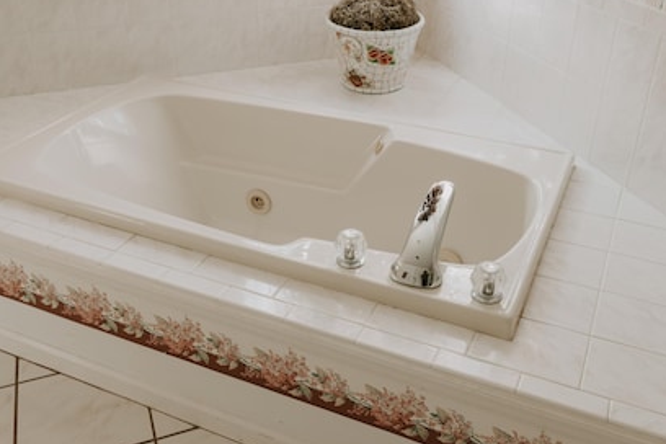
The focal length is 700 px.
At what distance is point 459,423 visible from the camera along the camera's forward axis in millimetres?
1353

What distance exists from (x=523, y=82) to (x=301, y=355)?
1.23 meters

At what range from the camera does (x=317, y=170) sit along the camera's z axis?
2191 millimetres

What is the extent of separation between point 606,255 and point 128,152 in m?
1.43

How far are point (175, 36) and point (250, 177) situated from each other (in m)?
0.63

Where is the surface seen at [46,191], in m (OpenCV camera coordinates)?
(-0.72, -0.08, 1.74)

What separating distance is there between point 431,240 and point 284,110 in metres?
0.98

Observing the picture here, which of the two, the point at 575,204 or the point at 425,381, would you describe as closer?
the point at 425,381

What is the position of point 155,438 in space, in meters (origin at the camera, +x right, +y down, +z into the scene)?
(-0.43, 0.52, 1.70)

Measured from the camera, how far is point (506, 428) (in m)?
1.30

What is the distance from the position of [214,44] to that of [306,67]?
0.35 m

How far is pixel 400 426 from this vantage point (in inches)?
56.2

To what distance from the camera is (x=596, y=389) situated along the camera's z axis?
4.06 feet

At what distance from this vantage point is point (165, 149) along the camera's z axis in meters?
2.28

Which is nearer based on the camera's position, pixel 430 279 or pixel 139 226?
pixel 430 279

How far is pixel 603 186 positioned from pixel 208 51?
1.47m

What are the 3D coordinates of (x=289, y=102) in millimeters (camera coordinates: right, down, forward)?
(-139, -387, 2228)

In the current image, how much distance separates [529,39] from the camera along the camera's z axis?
213 cm

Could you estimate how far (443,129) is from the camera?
2031mm

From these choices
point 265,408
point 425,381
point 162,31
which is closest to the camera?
point 425,381

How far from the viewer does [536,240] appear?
1.54 metres

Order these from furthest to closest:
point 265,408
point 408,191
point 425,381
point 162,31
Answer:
point 162,31 > point 408,191 > point 265,408 > point 425,381
